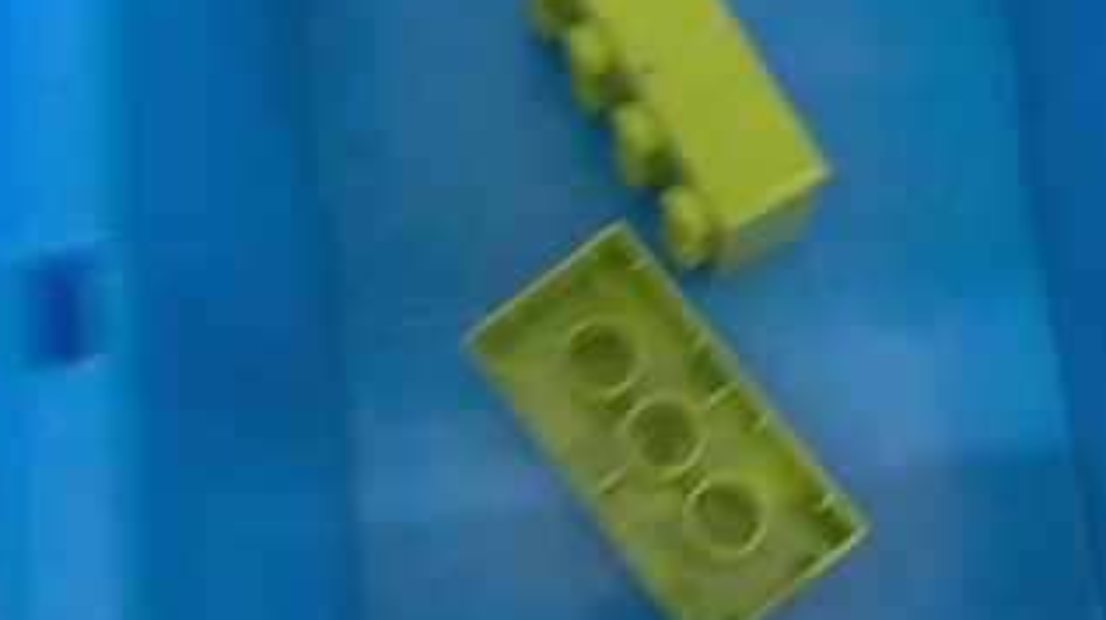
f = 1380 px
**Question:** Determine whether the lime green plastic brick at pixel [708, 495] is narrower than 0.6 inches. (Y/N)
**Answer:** N

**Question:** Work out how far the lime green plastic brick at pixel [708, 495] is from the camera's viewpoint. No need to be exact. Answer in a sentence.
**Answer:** Seen from the camera, the lime green plastic brick at pixel [708, 495] lies at a depth of 8 inches.

